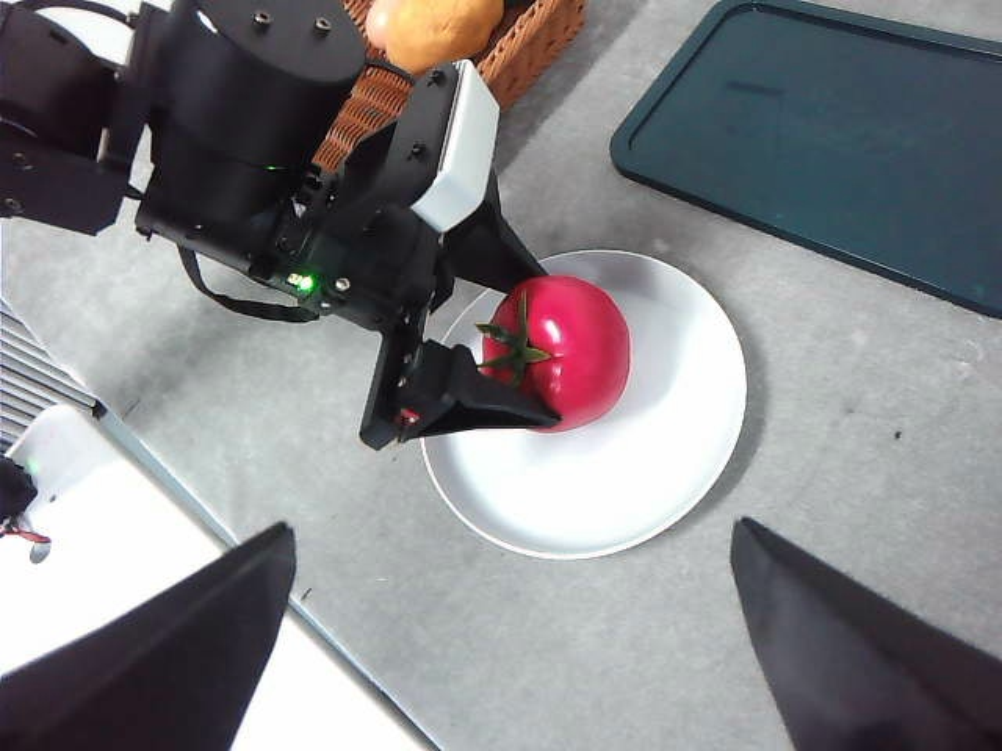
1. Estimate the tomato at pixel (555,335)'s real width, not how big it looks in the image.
3.0 in.
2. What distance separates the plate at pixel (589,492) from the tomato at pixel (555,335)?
3.8 in.
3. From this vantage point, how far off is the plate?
14.9 in.
